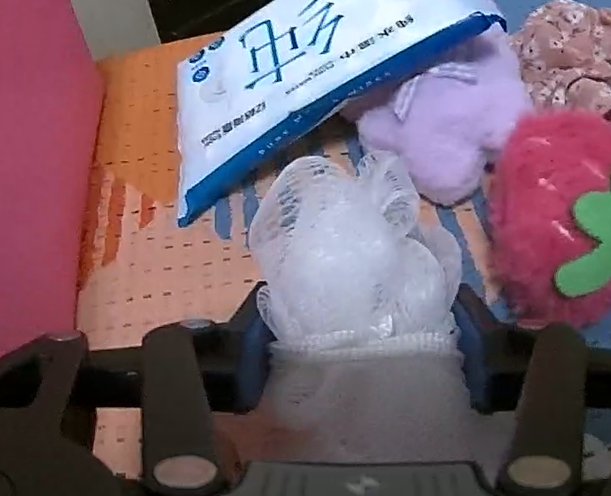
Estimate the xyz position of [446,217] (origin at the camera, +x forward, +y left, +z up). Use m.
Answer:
(0.194, -0.046, 0.010)

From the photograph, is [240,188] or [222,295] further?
[240,188]

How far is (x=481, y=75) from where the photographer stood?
18.6cm

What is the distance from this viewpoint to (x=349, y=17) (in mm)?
200

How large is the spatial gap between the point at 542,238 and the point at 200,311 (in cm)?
10.4

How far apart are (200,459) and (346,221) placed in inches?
2.91

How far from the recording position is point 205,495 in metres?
0.061

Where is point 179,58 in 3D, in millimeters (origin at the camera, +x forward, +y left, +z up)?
(285, 64, 92)

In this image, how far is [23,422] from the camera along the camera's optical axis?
71 mm

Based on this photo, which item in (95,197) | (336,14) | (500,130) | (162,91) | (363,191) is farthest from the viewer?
(162,91)

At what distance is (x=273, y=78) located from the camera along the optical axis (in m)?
0.204

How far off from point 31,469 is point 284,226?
0.085 metres

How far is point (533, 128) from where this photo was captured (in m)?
0.157

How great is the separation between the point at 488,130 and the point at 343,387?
101mm

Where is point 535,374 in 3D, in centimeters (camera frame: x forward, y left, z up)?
(8.8, -3.5, -2.0)

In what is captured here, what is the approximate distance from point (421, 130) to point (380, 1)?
0.163 feet

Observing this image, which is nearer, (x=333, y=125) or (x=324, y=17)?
(x=324, y=17)

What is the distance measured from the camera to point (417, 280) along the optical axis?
13.1 centimetres

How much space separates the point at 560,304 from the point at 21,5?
0.631 feet

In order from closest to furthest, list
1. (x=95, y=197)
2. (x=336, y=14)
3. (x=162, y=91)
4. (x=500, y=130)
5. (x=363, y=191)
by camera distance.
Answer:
(x=363, y=191), (x=500, y=130), (x=336, y=14), (x=95, y=197), (x=162, y=91)

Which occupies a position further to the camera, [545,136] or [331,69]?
[331,69]

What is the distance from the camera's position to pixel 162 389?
0.087 m

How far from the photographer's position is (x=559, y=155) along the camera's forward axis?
14.8 centimetres
